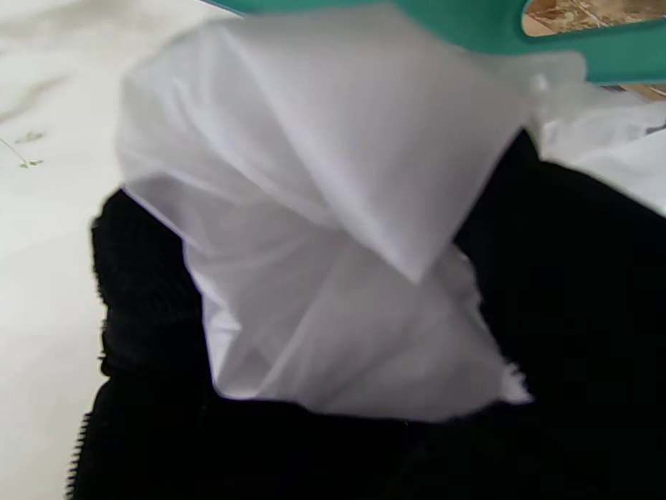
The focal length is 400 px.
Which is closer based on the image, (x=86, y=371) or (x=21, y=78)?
(x=21, y=78)

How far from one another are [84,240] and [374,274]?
1.257 feet

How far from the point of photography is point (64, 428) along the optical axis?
402 millimetres

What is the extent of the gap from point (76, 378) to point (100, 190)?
190 mm

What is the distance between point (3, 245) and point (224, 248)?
374 millimetres

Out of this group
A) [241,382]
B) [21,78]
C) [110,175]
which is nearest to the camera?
[241,382]

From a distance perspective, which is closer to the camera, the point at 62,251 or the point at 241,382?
the point at 241,382

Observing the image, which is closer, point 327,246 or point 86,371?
point 327,246

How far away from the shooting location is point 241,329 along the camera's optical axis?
8.1 cm

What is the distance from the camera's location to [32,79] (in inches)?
12.76

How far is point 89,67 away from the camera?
34.2 centimetres

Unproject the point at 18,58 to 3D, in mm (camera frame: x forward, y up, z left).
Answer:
(316, 153, 251)

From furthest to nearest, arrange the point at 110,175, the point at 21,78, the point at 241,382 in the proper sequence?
the point at 110,175 > the point at 21,78 > the point at 241,382

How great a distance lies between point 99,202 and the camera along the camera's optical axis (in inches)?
14.82

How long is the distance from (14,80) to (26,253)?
5.72 inches

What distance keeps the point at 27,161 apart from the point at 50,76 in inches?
2.89

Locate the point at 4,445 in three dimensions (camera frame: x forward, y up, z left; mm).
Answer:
(375, -184, 309)

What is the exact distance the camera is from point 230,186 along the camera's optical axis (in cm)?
8.3

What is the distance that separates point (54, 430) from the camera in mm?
398

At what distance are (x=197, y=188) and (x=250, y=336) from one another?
0.107 feet

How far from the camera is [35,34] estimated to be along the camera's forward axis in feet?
1.037

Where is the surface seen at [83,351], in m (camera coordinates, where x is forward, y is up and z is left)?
(0.398, -0.101, 0.248)

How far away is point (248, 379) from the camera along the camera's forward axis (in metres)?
0.081
